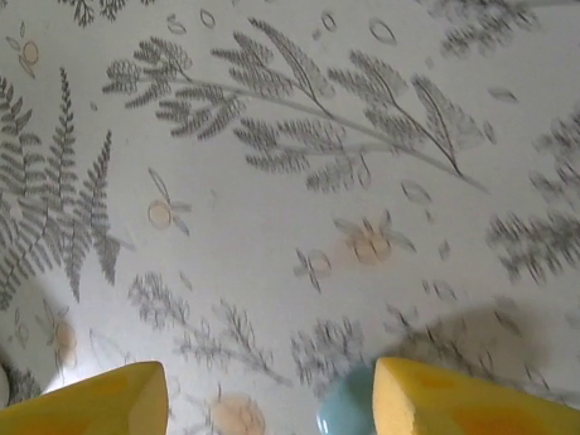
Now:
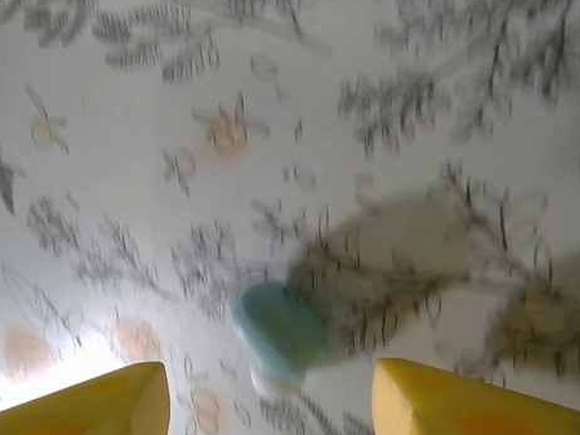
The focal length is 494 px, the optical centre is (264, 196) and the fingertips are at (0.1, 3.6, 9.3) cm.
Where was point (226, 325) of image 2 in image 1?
[343, 414]
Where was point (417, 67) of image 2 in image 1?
[568, 215]
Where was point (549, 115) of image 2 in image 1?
out of view
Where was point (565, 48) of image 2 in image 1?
out of view
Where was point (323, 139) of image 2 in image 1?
[468, 262]
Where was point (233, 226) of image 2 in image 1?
[363, 325]
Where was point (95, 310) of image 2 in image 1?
[194, 385]
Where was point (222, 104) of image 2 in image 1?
[367, 217]
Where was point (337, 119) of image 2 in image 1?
[484, 247]
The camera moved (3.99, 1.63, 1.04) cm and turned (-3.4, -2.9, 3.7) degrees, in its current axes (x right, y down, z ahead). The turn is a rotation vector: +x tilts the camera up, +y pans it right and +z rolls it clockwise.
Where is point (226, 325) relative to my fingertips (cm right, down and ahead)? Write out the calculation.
Match in image 1: (343, 414)
Lens distortion: small
Without the rotation = (343, 414) rotated by (3.4, 2.9, -3.7) degrees = (380, 376)
Disparity in x = 380 - 226 = 154 px
Pixels from centre = 380 - 264 = 116 px
Depth = (focal length * move right - pixels from centre * move ahead) / disparity = (494 * 3.99 - 116 * 1.04) / 154 = (1971.06 - 120.64) / 154 = 1850.42 / 154 = 12.0 cm
Right of the camera = (x - centre x) * depth / focal length = (226 - 264) * 12.0 / 494 = -0.9 cm
Down from the camera = (y - centre y) * depth / focal length = (325 - 196) * 12.0 / 494 = 3.1 cm
Offset = (right, down, depth) - fingertips = (-0.9, 3.1, 12.0) - (0.1, 3.6, 9.3) = (-1.0, -0.5, 2.7) cm
Between the fingers? no
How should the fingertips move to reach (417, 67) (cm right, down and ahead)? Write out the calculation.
Match in image 1: (568, 215)
Lens distortion: small
Without the rotation = (568, 215) rotated by (3.4, 2.9, -3.7) degrees = (603, 165)
Disparity in x = 603 - 417 = 186 px
Pixels from centre = 603 - 264 = 339 px
Depth = (focal length * move right - pixels from centre * move ahead) / disparity = (494 * 3.99 - 339 * 1.04) / 186 = (1971.06 - 352.56) / 186 = 1618.5 / 186 = 8.7 cm
Right of the camera = (x - centre x) * depth / focal length = (417 - 264) * 8.7 / 494 = 2.7 cm
Down from the camera = (y - centre y) * depth / focal length = (67 - 196) * 8.7 / 494 = -2.3 cm
Offset = (right, down, depth) - fingertips = (2.7, -2.3, 8.7) - (0.1, 3.6, 9.3) = (2.6, -5.9, -0.6) cm
Between the fingers? no
